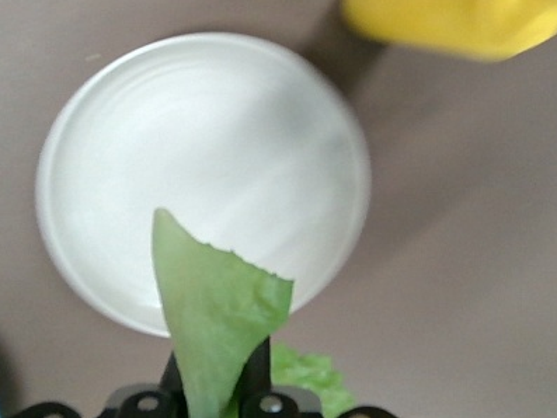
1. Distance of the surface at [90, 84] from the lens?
about 30.5 cm
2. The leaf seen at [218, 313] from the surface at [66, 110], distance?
about 21.4 cm
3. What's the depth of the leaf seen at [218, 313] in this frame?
about 14.5 cm
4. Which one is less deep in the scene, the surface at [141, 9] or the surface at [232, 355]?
the surface at [232, 355]
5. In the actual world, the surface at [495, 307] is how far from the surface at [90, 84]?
about 35.8 cm
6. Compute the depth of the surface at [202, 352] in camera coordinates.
about 13.7 cm
